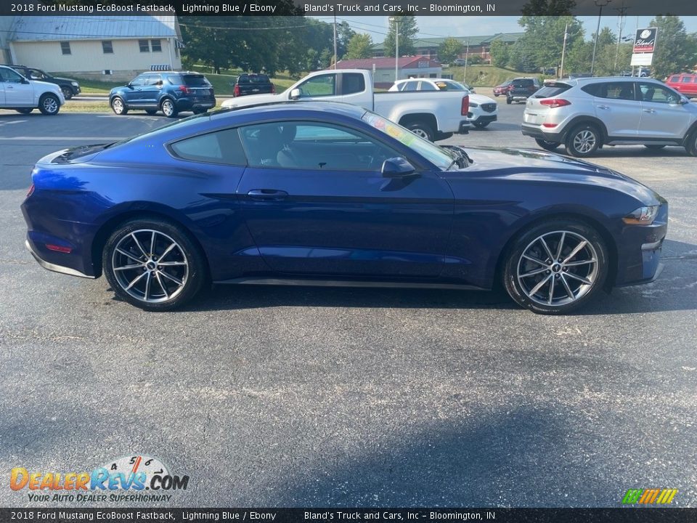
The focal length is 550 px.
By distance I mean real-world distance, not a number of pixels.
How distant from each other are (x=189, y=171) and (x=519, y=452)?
2908 millimetres

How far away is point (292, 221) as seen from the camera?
398cm

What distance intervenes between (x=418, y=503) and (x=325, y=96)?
453 inches

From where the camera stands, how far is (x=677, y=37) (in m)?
65.6

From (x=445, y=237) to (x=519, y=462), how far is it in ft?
5.79

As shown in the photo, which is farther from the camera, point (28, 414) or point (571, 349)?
point (571, 349)

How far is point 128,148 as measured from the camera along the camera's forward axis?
13.9 ft

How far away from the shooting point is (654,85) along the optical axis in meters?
11.5

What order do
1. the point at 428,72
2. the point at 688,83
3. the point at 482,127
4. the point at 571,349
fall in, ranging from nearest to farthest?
the point at 571,349
the point at 482,127
the point at 688,83
the point at 428,72

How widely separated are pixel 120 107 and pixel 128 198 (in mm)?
20266

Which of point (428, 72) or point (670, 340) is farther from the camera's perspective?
point (428, 72)

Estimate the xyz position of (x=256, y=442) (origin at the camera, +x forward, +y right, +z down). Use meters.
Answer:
(2.75, -0.46, 0.90)

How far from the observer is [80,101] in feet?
97.2

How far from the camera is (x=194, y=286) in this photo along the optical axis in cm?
415

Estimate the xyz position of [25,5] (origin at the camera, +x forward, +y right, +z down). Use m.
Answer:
(47.97, -28.16, -22.33)

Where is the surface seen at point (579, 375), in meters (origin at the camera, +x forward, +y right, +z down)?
(3.30, 1.39, 0.68)

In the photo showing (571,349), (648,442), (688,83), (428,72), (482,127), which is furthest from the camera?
(428,72)

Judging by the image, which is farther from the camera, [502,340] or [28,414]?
[502,340]

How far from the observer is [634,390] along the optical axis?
313 cm

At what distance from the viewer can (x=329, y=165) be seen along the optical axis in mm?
4059

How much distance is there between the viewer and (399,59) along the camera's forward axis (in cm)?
6556

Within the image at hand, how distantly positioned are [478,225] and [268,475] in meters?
2.27

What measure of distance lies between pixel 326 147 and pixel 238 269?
1.15 m
